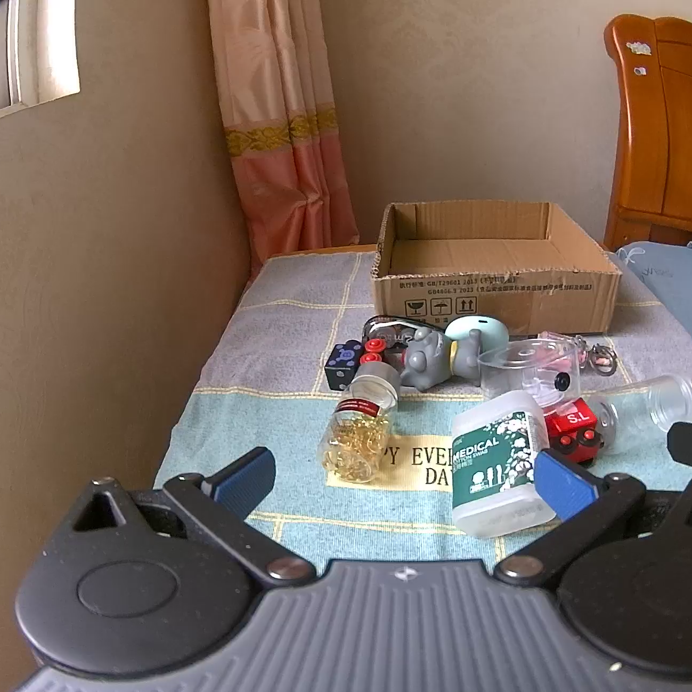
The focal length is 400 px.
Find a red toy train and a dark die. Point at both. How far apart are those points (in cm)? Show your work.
Red toy train: pixel (575, 431), depth ≈ 26.8 cm
Dark die: pixel (343, 365), depth ≈ 33.8 cm
Offset across the image ≈ 18.4 cm
Depth offset = 33.8 − 26.8 = 7.0 cm
Total distance = √(offset across the image² + depth offset²) = √(18.4² + 7.0²) = 19.7 cm
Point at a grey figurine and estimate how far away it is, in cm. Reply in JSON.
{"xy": [437, 356], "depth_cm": 33.0}
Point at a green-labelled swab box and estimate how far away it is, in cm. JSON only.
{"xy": [494, 469], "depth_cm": 22.3}
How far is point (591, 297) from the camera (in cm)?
36.1
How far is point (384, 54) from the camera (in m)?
0.783
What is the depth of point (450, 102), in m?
0.853
